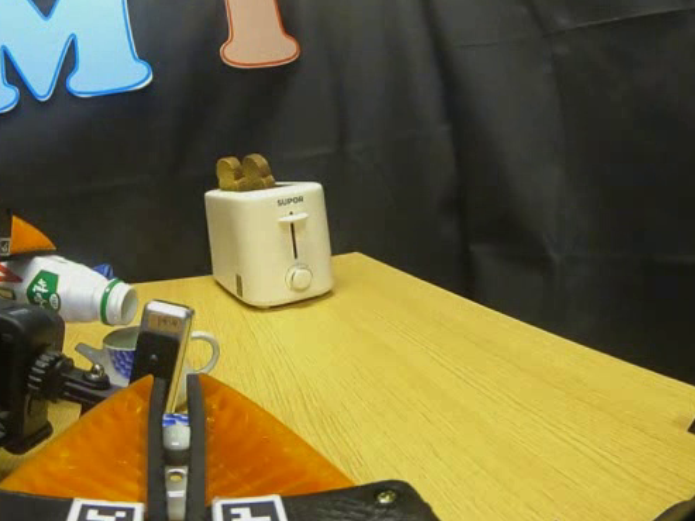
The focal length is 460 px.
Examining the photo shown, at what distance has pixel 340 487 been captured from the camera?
0.093m

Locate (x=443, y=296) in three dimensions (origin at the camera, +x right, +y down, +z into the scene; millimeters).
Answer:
(121, 52, 541)

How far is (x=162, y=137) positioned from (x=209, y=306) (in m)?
0.346

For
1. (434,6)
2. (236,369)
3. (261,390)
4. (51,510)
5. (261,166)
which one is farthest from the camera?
(434,6)

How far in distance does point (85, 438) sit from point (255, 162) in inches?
21.77

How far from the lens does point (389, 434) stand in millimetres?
274

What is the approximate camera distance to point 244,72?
72.2 cm

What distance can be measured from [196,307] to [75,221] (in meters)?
0.302

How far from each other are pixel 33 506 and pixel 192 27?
2.690ft

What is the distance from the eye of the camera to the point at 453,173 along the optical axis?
0.749 meters

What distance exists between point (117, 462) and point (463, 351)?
13.24 inches

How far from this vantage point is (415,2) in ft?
2.333

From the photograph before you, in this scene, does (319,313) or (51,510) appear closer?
(51,510)

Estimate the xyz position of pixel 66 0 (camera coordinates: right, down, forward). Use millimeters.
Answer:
(-457, -525, 541)

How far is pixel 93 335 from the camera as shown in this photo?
1.535 feet

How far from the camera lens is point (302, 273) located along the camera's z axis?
54.9cm

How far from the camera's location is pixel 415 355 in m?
0.390

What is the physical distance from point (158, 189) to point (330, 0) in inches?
21.60

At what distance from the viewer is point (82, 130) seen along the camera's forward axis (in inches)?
24.07

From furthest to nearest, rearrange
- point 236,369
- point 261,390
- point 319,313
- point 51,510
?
point 319,313
point 236,369
point 261,390
point 51,510

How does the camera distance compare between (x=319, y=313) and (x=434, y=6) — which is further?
(x=434, y=6)

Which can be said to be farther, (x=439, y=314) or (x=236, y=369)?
(x=439, y=314)

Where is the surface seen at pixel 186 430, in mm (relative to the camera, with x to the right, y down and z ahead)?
(-38, 53, 107)
